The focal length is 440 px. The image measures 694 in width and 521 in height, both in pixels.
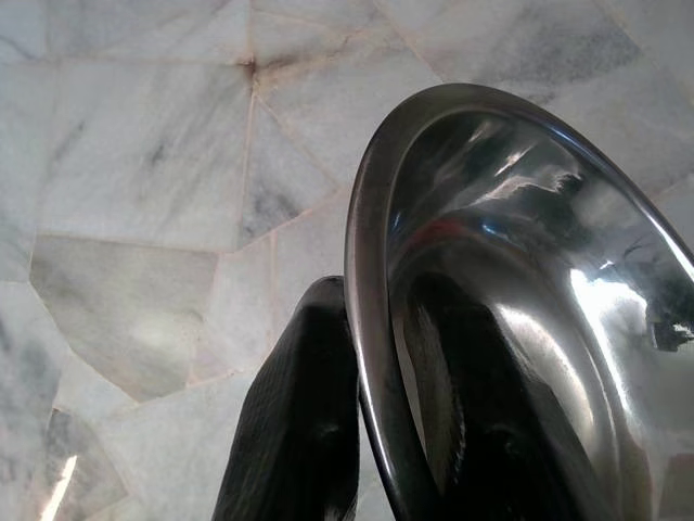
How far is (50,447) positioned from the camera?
784 mm

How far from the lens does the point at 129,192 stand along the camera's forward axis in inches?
31.15

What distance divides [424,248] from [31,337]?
0.913m

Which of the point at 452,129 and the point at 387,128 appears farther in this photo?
the point at 452,129

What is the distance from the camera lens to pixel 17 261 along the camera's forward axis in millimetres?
823

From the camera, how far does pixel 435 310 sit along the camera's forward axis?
2.98 inches

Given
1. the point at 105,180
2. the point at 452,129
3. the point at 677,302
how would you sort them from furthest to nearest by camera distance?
the point at 105,180 → the point at 677,302 → the point at 452,129

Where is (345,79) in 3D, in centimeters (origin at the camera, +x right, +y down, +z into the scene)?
(-1.1, -30.3, 74.2)

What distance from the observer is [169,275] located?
76.7 centimetres

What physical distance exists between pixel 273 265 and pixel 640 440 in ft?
2.028

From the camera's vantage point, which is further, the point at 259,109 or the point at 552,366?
the point at 259,109

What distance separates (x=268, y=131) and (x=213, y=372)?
1.371 feet

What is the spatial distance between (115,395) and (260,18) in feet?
2.337

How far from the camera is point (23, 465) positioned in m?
0.791

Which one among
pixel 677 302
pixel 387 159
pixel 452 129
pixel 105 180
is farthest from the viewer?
pixel 105 180

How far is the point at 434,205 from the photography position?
14.6cm

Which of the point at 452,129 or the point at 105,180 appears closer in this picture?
the point at 452,129

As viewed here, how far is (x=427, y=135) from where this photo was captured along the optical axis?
0.372 ft

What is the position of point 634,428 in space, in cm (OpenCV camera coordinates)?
(10.7, 6.4, 16.7)

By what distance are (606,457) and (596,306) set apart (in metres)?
0.058

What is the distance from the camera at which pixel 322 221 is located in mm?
722

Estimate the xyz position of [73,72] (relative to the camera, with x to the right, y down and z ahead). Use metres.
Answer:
(-0.528, -0.355, 0.830)
